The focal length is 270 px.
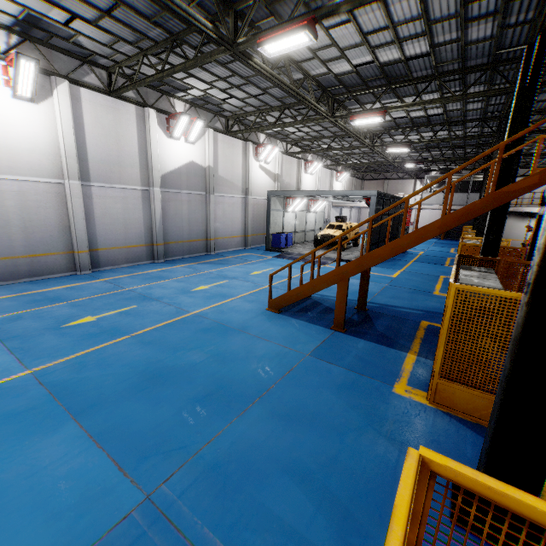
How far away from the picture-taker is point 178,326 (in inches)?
301

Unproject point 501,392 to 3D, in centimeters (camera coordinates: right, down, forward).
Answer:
(240, 125, 287)

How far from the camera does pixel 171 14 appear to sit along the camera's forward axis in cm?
857

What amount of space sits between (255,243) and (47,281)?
1460 cm

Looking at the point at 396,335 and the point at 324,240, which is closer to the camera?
the point at 396,335

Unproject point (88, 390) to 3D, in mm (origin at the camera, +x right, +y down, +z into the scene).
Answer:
(-3333, 2117, 4926)

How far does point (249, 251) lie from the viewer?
20938 millimetres

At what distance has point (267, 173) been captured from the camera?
23.0 metres

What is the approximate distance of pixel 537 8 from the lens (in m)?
7.88

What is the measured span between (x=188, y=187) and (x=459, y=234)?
36.9 meters

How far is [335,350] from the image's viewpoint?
6668 millimetres

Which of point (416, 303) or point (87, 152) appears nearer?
point (416, 303)

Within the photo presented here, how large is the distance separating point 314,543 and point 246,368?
3207mm

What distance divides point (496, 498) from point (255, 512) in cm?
285

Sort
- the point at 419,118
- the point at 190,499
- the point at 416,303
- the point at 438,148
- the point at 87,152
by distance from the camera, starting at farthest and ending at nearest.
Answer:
the point at 438,148, the point at 419,118, the point at 87,152, the point at 416,303, the point at 190,499

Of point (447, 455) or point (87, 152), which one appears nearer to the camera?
point (447, 455)

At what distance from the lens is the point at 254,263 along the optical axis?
54.4 feet

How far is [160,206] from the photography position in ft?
50.1

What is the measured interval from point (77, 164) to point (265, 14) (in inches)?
371

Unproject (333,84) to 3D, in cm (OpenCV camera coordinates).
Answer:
(290, -908, 1317)

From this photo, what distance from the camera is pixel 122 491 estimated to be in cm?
323

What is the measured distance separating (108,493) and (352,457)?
3088mm

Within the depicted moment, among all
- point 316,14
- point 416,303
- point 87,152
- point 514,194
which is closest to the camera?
point 514,194
